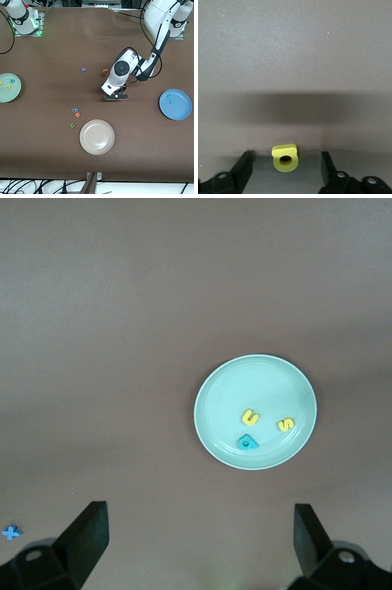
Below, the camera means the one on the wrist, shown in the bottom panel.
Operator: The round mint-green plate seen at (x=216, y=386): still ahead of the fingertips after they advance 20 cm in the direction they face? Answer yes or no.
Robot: yes
